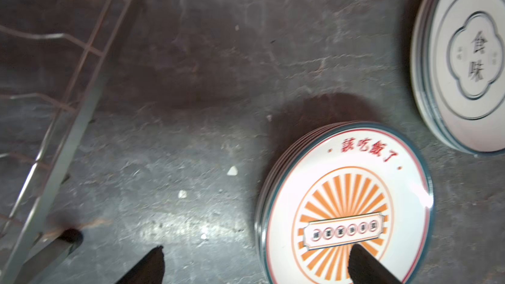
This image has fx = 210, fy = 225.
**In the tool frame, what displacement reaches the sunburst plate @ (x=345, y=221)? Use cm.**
Right 8.6 cm, down 6.4 cm and forward 8.0 cm

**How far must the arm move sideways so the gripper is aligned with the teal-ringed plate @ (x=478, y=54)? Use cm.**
Right 25.3 cm

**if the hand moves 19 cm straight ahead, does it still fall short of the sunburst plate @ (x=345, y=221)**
Nope

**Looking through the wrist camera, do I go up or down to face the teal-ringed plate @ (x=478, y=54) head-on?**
Up

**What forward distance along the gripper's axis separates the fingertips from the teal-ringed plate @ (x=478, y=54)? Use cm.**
18.3 cm

